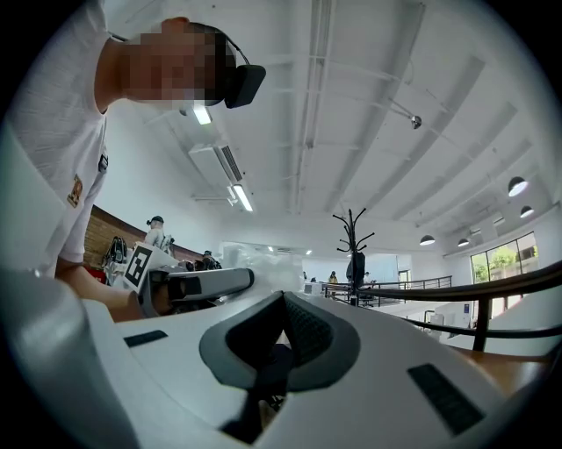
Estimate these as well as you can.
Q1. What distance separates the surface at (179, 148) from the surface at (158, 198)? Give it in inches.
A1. 48.4

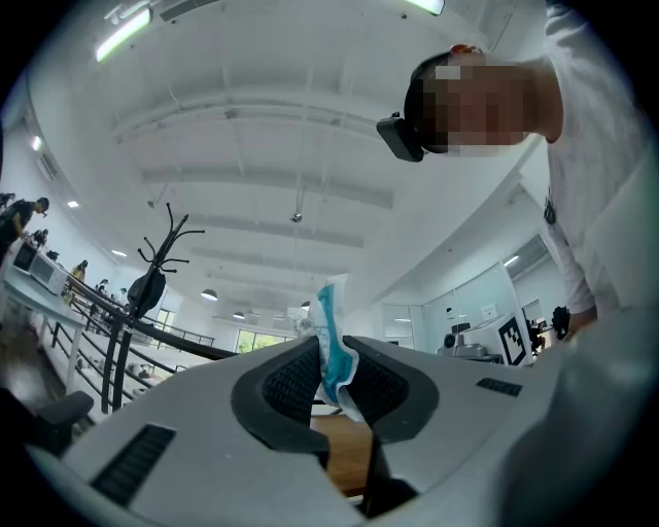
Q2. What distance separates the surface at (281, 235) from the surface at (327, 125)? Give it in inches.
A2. 111.9

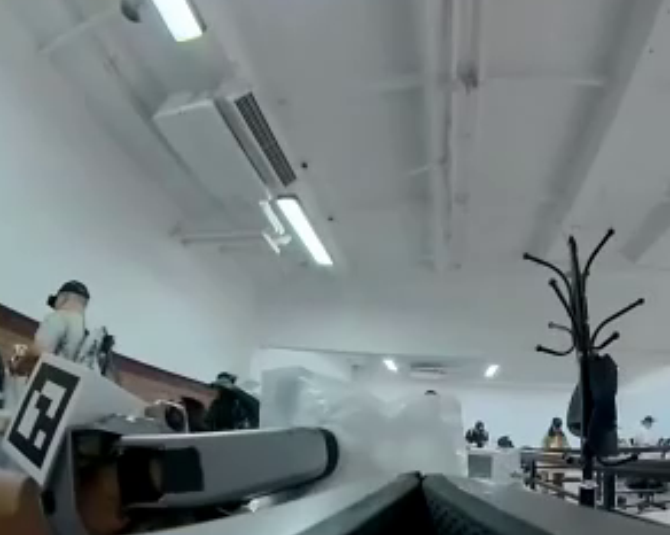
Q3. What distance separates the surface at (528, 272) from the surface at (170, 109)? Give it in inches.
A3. 185.7

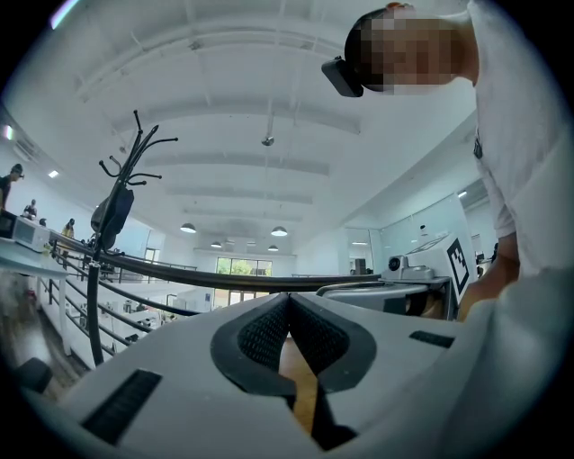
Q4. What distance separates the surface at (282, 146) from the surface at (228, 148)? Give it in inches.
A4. 53.8

